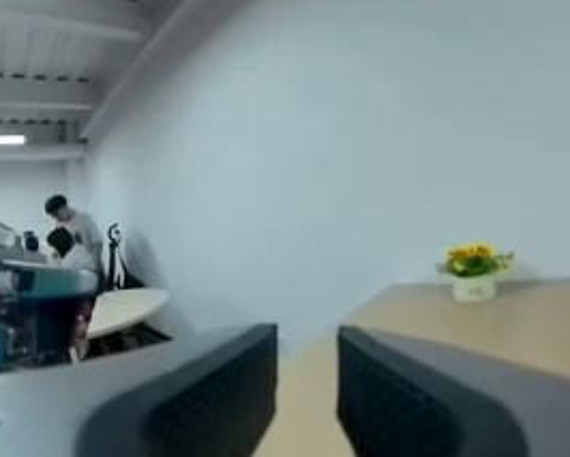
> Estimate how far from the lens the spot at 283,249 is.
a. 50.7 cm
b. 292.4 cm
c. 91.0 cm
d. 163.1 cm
d
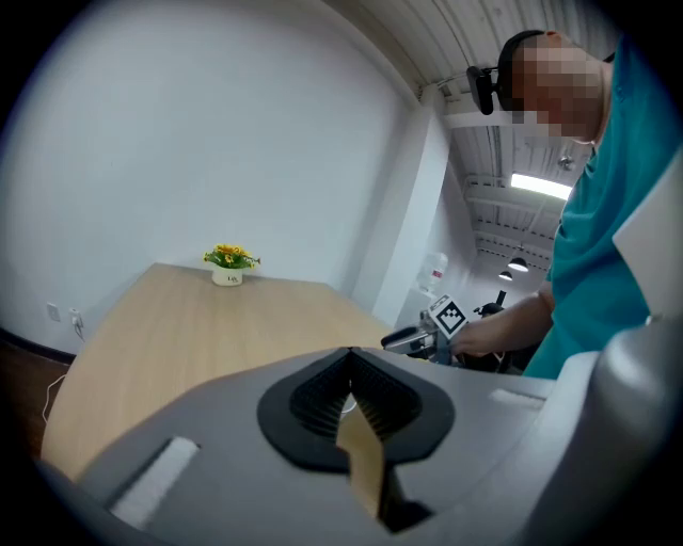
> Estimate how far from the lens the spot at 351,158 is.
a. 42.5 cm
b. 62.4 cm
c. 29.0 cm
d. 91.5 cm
d
